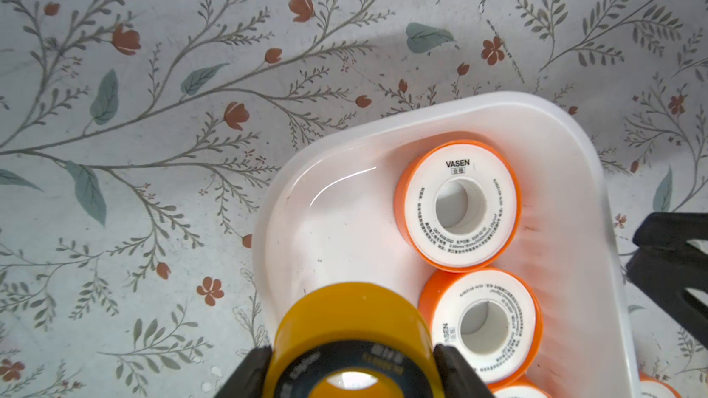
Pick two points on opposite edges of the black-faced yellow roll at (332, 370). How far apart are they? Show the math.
Real size ≈ 4.4 cm
Edges: (268, 370), (437, 370)
Size in the image = 437 - 268 = 169 px
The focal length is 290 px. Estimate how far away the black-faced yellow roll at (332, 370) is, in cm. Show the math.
Depth = focal length · real size / size in the image = 290 · 4.4 / 169 = 7.6 cm
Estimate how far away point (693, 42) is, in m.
0.192
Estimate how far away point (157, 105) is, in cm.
17.0
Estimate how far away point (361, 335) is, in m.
0.073
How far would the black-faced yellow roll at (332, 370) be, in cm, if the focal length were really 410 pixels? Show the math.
Depth = focal length · real size / size in the image = 410 · 4.4 / 169 = 10.7 cm
